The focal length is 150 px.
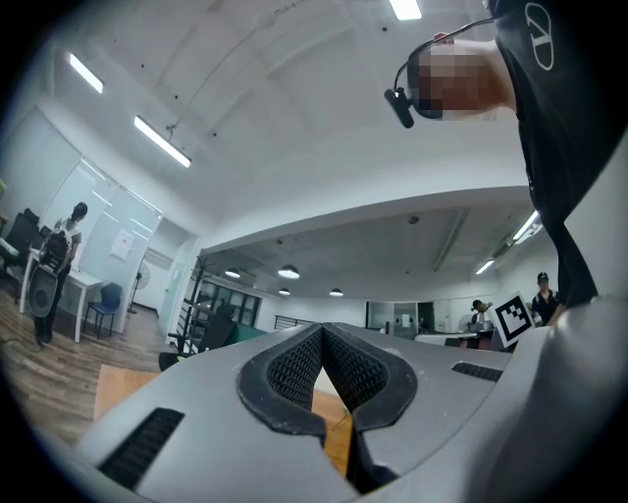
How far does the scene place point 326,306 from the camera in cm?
617.2

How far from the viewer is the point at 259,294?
6280mm

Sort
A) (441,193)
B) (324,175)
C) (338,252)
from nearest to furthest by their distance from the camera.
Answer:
1. (441,193)
2. (324,175)
3. (338,252)

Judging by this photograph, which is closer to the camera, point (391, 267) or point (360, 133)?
point (360, 133)

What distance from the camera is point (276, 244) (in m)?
4.565

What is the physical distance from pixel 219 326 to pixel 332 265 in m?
4.532

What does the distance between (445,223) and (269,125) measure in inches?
170.91

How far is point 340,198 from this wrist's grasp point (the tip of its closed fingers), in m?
1.479

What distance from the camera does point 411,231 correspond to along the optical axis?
342.7cm

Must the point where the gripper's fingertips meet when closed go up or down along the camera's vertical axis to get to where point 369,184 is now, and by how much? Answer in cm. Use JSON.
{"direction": "up", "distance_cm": 72.3}

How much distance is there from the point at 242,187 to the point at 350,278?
16.669 feet

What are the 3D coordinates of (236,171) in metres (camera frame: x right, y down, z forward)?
(-1.787, -1.749, 2.792)

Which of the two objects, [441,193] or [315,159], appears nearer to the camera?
[441,193]

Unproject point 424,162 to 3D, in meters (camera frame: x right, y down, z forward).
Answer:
(1.047, -0.881, 1.165)

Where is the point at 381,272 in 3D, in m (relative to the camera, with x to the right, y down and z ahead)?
(2.467, 0.845, 5.600)

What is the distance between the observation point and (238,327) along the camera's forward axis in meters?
1.302

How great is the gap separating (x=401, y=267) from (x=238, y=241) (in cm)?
532.3

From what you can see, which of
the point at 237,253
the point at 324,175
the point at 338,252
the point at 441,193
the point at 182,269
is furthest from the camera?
the point at 237,253

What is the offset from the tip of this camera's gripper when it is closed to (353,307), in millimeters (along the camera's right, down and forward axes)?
(1454, 2319, 5804)

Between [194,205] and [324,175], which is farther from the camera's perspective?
[194,205]

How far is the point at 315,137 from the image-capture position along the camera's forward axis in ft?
7.174

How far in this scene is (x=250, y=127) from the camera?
2011mm

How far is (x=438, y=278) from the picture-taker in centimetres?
527.2

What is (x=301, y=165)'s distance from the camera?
225.6cm

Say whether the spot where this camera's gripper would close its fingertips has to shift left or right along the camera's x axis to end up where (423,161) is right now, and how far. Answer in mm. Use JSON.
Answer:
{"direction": "right", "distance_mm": 1039}

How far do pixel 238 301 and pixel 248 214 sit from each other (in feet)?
16.068

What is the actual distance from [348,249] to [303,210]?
3.040m
